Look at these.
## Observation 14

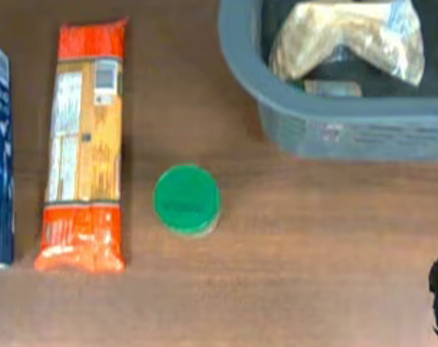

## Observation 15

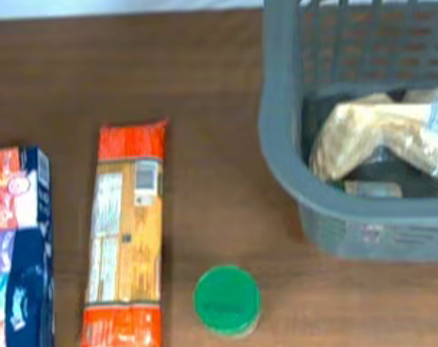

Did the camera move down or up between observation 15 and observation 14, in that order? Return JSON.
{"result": "down"}
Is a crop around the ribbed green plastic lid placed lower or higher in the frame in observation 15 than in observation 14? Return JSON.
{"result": "lower"}
